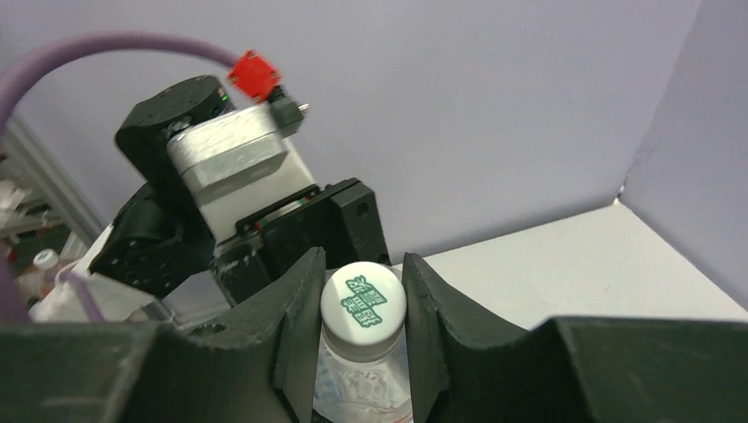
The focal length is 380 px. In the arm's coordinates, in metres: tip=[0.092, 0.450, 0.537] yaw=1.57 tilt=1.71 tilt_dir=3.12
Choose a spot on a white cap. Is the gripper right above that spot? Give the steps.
White cap: at (362, 303)
Spot straight below the gripper: below the picture
Error right in the picture ≈ 0.001 m
Error up in the picture ≈ -0.028 m, after correcting for the viewing angle (in raw pixels, the point is above the landing spot)
Picture right, in the arm's axes = (cos(yaw), sin(yaw)) = (cos(1.57), sin(1.57)) = (0.001, 1.000)
Picture up, in the arm's axes = (-sin(yaw), cos(yaw)) = (-1.000, 0.001)
Move = error right × picture right + error up × picture up = 0.001 × (0.001, 1.000) + (-0.028) × (-1.000, 0.001) = (0.028, 0.001) m
Target = tip + move = (0.092, 0.450) + (0.028, 0.001) = (0.120, 0.451) m
Length of the move = √(0.028² + 0.001²) = 0.028 m
Lined up (within 0.02 m)? 0.028 ≥ 0.02, so no
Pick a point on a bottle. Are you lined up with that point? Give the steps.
Bottle: at (362, 383)
Spot straight below the gripper: below the picture
Error right in the picture ≈ -0.003 m
Error up in the picture ≈ -0.039 m, after correcting for the viewing angle (in raw pixels, the point is above the landing spot)
Picture right, in the arm's axes = (cos(yaw), sin(yaw)) = (cos(1.57), sin(1.57)) = (0.001, 1.000)
Picture up, in the arm's axes = (-sin(yaw), cos(yaw)) = (-1.000, 0.001)
Move = error right × picture right + error up × picture up = -0.003 × (0.001, 1.000) + (-0.039) × (-1.000, 0.001) = (0.039, -0.003) m
Target = tip + move = (0.092, 0.450) + (0.039, -0.003) = (0.131, 0.447) m
Length of the move = √(0.039² + (-0.003)²) = 0.039 m
Lined up (within 0.02 m)? 0.039 ≥ 0.02, so no
